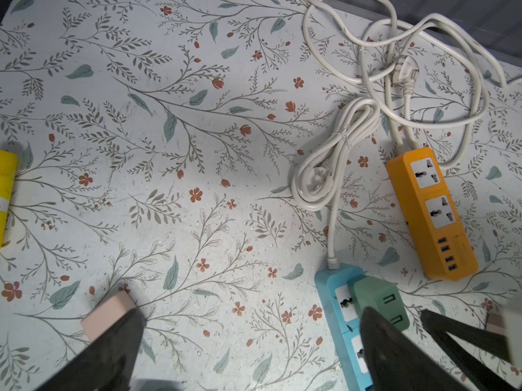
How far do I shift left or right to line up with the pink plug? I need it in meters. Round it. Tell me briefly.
Probably 0.14 m left.
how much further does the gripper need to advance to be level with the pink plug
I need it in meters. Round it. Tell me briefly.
0.08 m along the approach axis.
